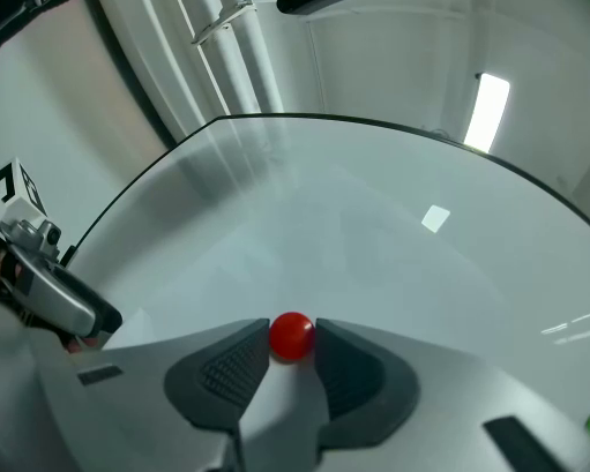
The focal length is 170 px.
<question>Tell me how far it is between the whiteboard at x=385, y=242 and the red magnet at x=292, y=330. (Unit: cm) Number only.</question>
<answer>9.5</answer>
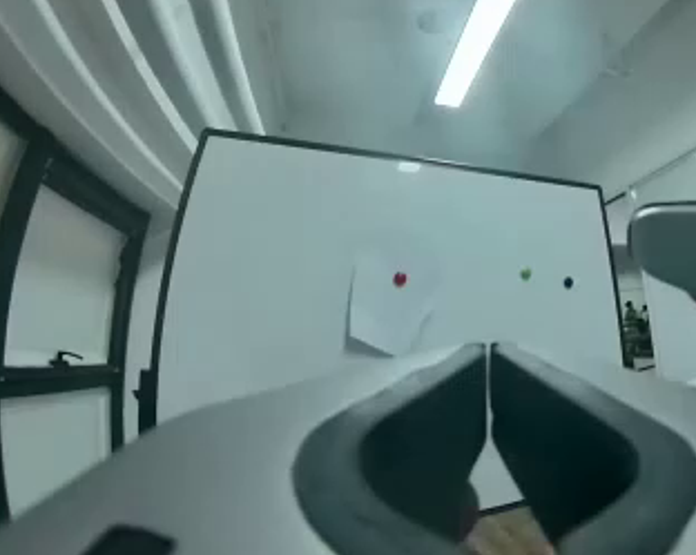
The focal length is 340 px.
<question>Tell me how far it is between the surface at x=378, y=203 and the whiteboard at x=259, y=261. (Unit: cm) Number only.</question>
<answer>29.6</answer>
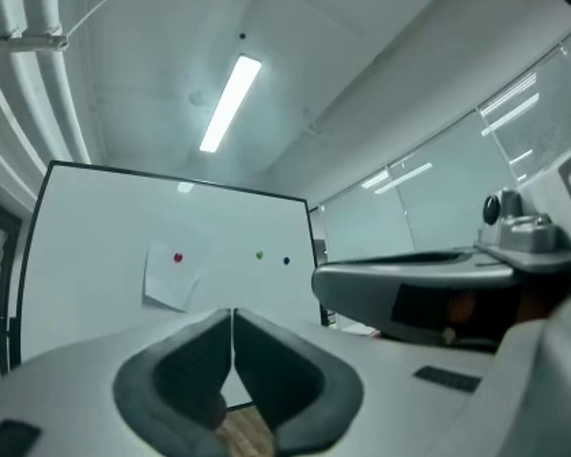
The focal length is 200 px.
<question>Tell me how far it is between the red magnet at x=177, y=259 and the whiteboard at x=108, y=271. (Unit: cm) Number only.</question>
<answer>23.0</answer>
